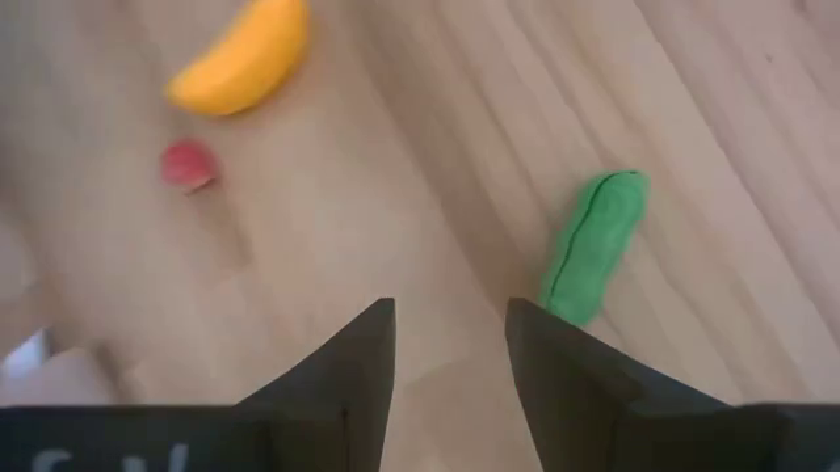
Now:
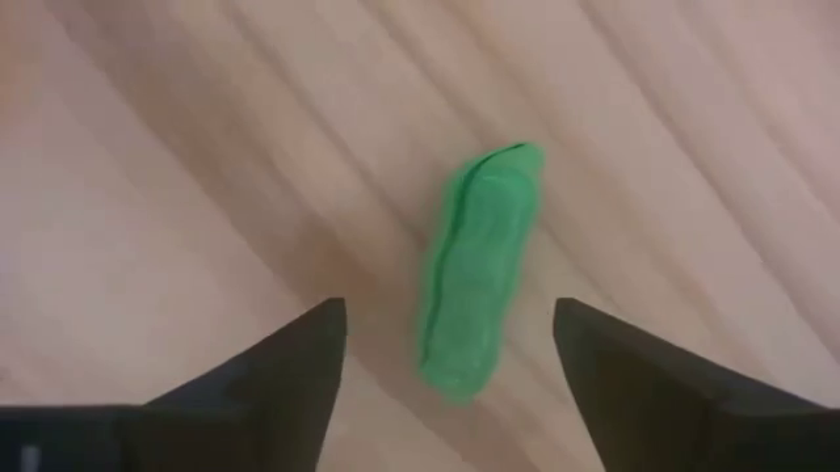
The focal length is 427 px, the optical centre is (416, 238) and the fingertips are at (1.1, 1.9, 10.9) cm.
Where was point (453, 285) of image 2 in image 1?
[577, 252]
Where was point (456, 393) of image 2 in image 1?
[567, 324]
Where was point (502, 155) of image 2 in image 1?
[622, 175]
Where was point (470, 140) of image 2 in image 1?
[597, 166]
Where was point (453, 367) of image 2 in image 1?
[570, 304]
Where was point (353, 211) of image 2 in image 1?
[513, 201]
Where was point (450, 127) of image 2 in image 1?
[587, 153]
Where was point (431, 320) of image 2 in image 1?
[558, 273]
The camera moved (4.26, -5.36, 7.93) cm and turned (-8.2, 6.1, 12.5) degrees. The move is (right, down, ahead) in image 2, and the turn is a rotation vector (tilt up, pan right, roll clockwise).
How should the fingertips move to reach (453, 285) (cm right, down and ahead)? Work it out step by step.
In image 1: (577, 252)
Lens distortion: small
With the camera's turn undone = (577, 252) rotated by (8.2, -6.1, -12.5) degrees = (521, 162)
Shift in y = 162 - 285 = -123 px
Pixels from centre = 162 - 238 = -76 px
Depth = (focal length * move down - pixels from centre * move ahead) / shift = (427 * (-5.36) - (-76) * 7.93) / (-123) = (-2288.72 - (-602.68)) / (-123) = -1686.04 / (-123) = 13.7 cm
Right of the camera = (x - centre x) * depth / focal length = (453 - 416) * 13.7 / 427 = 1.2 cm
Down from the camera = (y - centre y) * depth / focal length = (285 - 238) * 13.7 / 427 = 1.5 cm
Offset = (right, down, depth) - fingertips = (1.2, 1.5, 13.7) - (1.1, 1.9, 10.9) = (0.1, -0.4, 2.8) cm
If I closed now, would that point be between the fingertips? no
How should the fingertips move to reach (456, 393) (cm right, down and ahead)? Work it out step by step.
In image 1: (567, 324)
Lens distortion: small
With the camera's turn undone = (567, 324) rotated by (8.2, -6.1, -12.5) degrees = (524, 232)
Shift in y = 232 - 393 = -161 px
Pixels from centre = 232 - 238 = -6 px
Depth = (focal length * move down - pixels from centre * move ahead) / shift = (427 * (-5.36) - (-6) * 7.93) / (-161) = (-2288.72 - (-47.58)) / (-161) = -2241.14 / (-161) = 13.9 cm
Right of the camera = (x - centre x) * depth / focal length = (456 - 416) * 13.9 / 427 = 1.3 cm
Down from the camera = (y - centre y) * depth / focal length = (393 - 238) * 13.9 / 427 = 5.0 cm
Offset = (right, down, depth) - fingertips = (1.3, 5.0, 13.9) - (1.1, 1.9, 10.9) = (0.2, 3.1, 3.0) cm
If I closed now, would that point be between the fingertips? no
